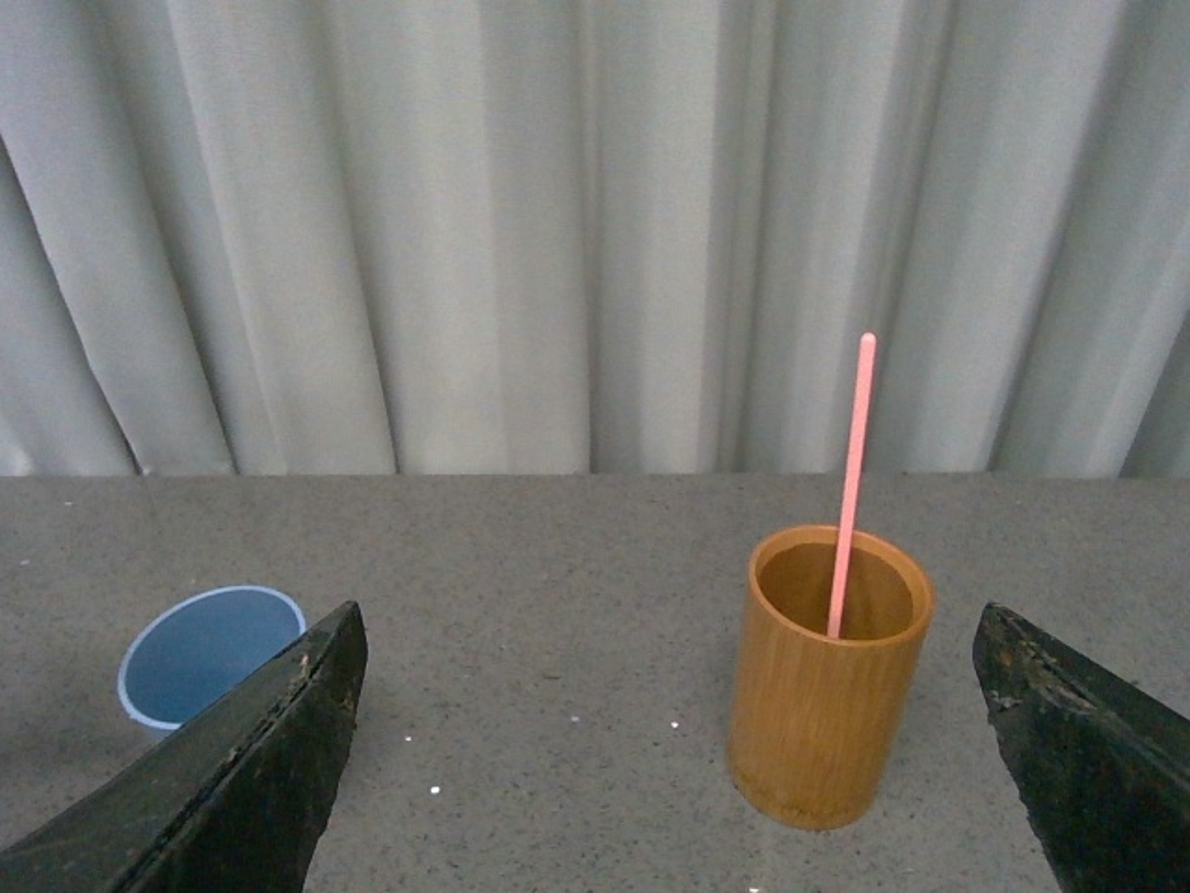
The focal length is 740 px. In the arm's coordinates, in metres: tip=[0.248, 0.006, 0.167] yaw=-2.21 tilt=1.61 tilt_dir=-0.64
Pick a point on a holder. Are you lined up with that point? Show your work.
Holder: at (830, 704)
Going straight down, the gripper lands: below the image
Gap right in the image: about 0.088 m
Gap up in the image: about 0.155 m
Image right, in the arm's axes = (cos(yaw), sin(yaw)) = (cos(-2.21), sin(-2.21)) = (-0.597, -0.803)
Image up, in the arm's axes = (-sin(yaw), cos(yaw)) = (0.803, -0.597)
Move = gap right * image right + gap up * image up = 0.088 * (-0.597, -0.803) + 0.155 * (0.803, -0.597) = (0.072, -0.163) m
New position = tip + move = (0.248, 0.006) + (0.072, -0.163) = (0.320, -0.157) m
Length of the move = sqrt(0.072^2 + (-0.163)^2) = 0.178 m
Lined up (within 0.02 m)? 0.178 >= 0.02, so no
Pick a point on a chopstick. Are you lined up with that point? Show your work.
Chopstick: at (852, 482)
Going straight down, the gripper lands: below the image
Gap right in the image: about 0.112 m
Gap up in the image: about 0.230 m
Image right, in the arm's axes = (cos(yaw), sin(yaw)) = (cos(-2.21), sin(-2.21)) = (-0.597, -0.803)
Image up, in the arm's axes = (-sin(yaw), cos(yaw)) = (0.803, -0.597)
Move = gap right * image right + gap up * image up = 0.112 * (-0.597, -0.803) + 0.230 * (0.803, -0.597) = (0.118, -0.227) m
New position = tip + move = (0.248, 0.006) + (0.118, -0.227) = (0.366, -0.221) m
Length of the move = sqrt(0.118^2 + (-0.227)^2) = 0.256 m
Lined up (within 0.02 m)? 0.256 >= 0.02, so no
